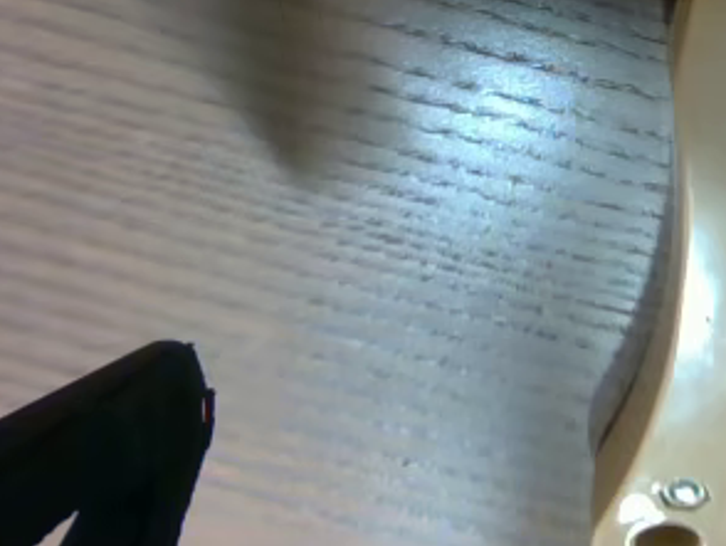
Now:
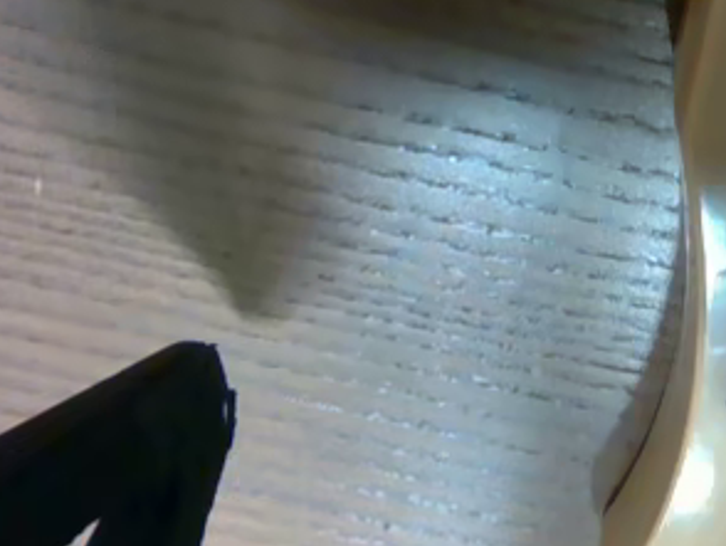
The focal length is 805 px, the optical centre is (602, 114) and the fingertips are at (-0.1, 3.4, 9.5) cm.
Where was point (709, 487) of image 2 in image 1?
[683, 417]
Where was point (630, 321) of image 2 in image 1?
[626, 267]
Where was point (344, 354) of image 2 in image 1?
[382, 294]
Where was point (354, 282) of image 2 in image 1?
[397, 227]
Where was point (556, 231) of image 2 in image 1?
[568, 183]
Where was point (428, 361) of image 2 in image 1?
[454, 302]
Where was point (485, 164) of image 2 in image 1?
[513, 123]
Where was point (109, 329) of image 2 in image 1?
[187, 269]
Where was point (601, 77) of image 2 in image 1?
[610, 51]
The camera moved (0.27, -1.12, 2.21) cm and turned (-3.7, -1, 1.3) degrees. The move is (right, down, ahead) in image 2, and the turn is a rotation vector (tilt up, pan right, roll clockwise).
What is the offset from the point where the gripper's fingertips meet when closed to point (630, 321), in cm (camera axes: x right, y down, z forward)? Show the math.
In image 1: (626, 267)
Lens distortion: small
With the camera's turn undone = (626, 267) rotated by (3.7, 1, -1.3) degrees = (643, 213)
Disparity in y = 213 - 321 = -108 px
Pixels from centre = 213 - 114 = 99 px
Depth = (focal length · move down - pixels from centre · move ahead) / disparity = (805 · (-1.12) - 99 · 2.21) / (-108) = (-901.6 - 218.79) / (-108) = -1120.39 / (-108) = 10.4 cm
Right of the camera = (x - centre x) · depth / focal length = (630 - 602) · 10.4 / 805 = 0.4 cm
Down from the camera = (y - centre y) · depth / focal length = (321 - 114) · 10.4 / 805 = 2.7 cm
From the fingertips = (right, down, depth) - fingertips = (0.4, 2.7, 10.4) - (-0.1, 3.4, 9.5) = (0.5, -0.7, 0.9) cm
Between the fingers? maybe
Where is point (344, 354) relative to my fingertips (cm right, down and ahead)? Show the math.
In image 1: (382, 294)
Lens distortion: small
With the camera's turn undone = (382, 294) rotated by (3.7, 1, -1.3) degrees = (403, 244)
Disparity in y = 244 - 354 = -110 px
Pixels from centre = 244 - 114 = 130 px
Depth = (focal length · move down - pixels from centre · move ahead) / disparity = (805 · (-1.12) - 130 · 2.21) / (-110) = (-901.6 - 287.3) / (-110) = -1188.9 / (-110) = 10.8 cm
Right of the camera = (x - centre x) · depth / focal length = (344 - 602) · 10.8 / 805 = -3.5 cm
Down from the camera = (y - centre y) · depth / focal length = (354 - 114) · 10.8 / 805 = 3.2 cm
From the fingertips = (right, down, depth) - fingertips = (-3.5, 3.2, 10.8) - (-0.1, 3.4, 9.5) = (-3.4, -0.2, 1.3) cm
Between the fingers? maybe
